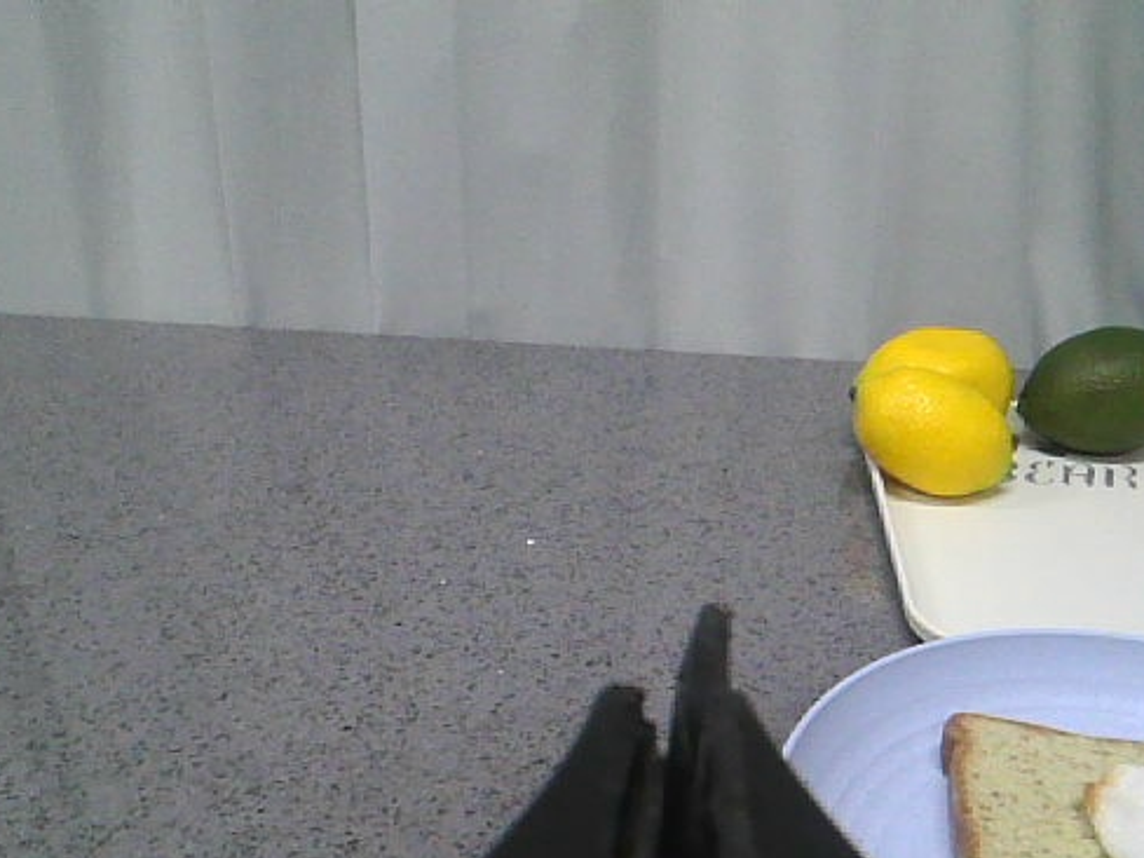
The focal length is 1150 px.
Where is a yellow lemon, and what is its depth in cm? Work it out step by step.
Pixel: (924, 423)
Edges: (854, 411), (1012, 454)
Size in the image = sqrt((1012 - 854)**2 + (454 - 411)**2) = 164 px
Physical size ~ 7.8 cm
Distance = focal length * physical size / size in the image = 1150 * 7.8 / 164 = 54.7 cm
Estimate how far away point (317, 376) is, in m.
0.691
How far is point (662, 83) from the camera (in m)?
0.682
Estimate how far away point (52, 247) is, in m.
0.740
